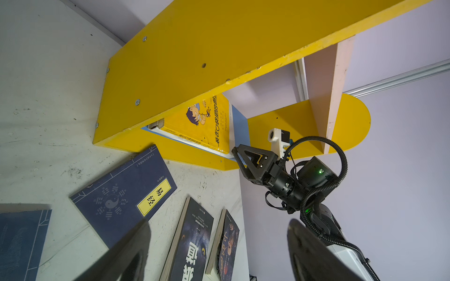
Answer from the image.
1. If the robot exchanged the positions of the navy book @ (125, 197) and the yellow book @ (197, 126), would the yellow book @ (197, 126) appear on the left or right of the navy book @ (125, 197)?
left
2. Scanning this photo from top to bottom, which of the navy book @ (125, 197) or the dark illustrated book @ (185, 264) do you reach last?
the dark illustrated book
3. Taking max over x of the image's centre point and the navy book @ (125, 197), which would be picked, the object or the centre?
the centre
